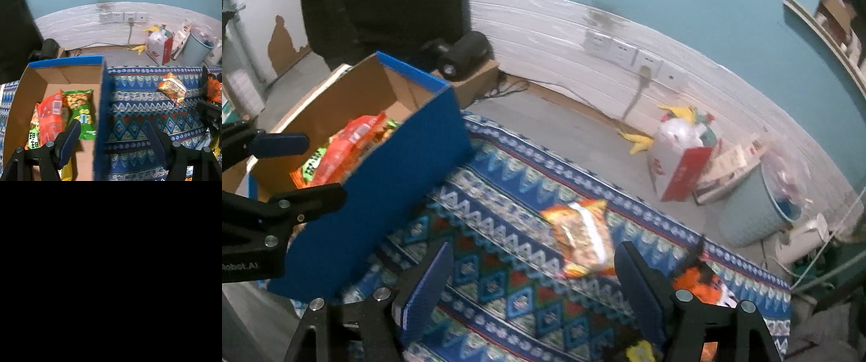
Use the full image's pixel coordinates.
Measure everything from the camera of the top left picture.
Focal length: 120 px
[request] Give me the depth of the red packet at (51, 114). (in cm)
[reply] 22.1
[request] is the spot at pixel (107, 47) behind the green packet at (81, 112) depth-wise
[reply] yes
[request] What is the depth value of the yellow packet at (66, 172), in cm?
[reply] 19.1
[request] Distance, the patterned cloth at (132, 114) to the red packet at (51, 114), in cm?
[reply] 19.1
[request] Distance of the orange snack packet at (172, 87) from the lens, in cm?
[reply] 27.0
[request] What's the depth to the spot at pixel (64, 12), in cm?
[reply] 61.2
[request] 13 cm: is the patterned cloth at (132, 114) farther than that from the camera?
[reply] yes
